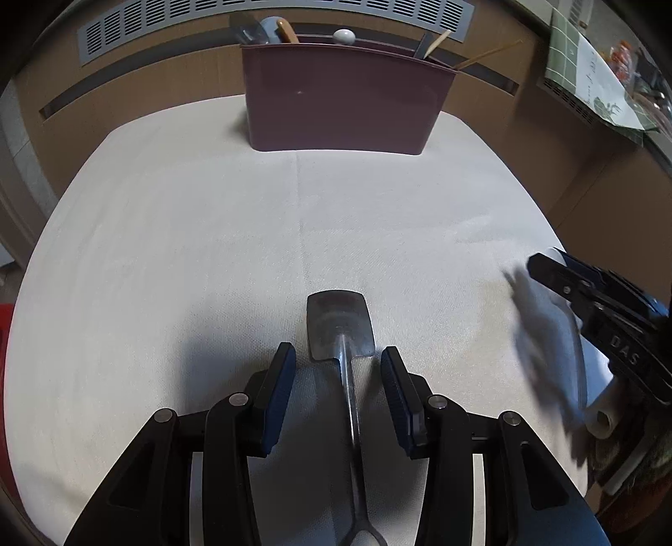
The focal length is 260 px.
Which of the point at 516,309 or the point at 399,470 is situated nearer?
the point at 399,470

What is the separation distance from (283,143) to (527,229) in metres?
0.253

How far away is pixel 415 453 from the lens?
6.5 cm

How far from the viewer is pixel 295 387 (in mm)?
115

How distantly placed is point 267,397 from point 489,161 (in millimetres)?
359

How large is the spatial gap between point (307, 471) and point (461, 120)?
20.44 inches

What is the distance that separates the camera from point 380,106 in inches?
7.25

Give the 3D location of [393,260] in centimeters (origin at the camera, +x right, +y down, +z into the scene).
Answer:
(3.6, -1.5, 16.1)

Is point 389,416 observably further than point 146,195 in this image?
No

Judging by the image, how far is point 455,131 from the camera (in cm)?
30.3

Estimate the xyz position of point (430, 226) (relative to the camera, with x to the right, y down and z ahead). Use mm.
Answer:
(70, -43, 182)

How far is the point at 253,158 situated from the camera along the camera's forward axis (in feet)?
0.659

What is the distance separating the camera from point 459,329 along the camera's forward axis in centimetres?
14.2

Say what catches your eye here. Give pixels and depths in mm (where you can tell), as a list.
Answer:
- white cloth [209, 234]: 154 mm
- green-checked cloth [588, 71]
- maroon utensil holder [340, 105]: 179 mm
- metal spatula [341, 325]: 127 mm

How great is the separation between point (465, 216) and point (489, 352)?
0.118m

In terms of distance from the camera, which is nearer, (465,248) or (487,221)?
(465,248)

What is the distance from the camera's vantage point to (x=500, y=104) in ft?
1.048

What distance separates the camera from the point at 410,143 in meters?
0.223
